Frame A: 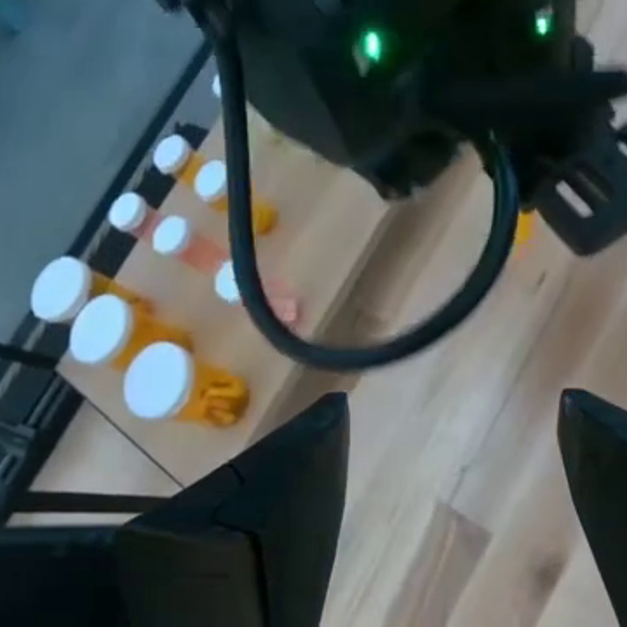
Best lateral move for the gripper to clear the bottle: right.
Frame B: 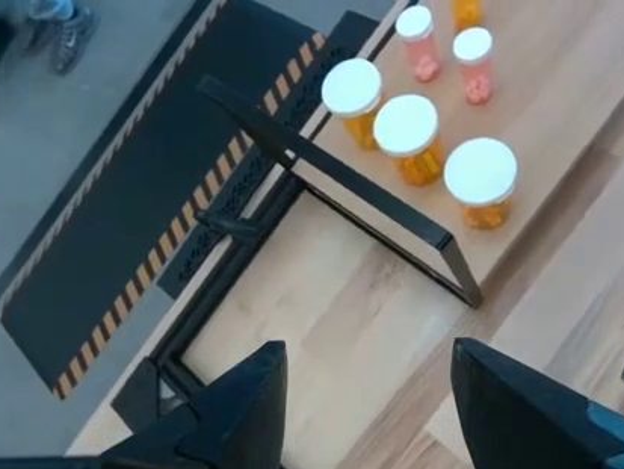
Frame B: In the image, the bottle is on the right.
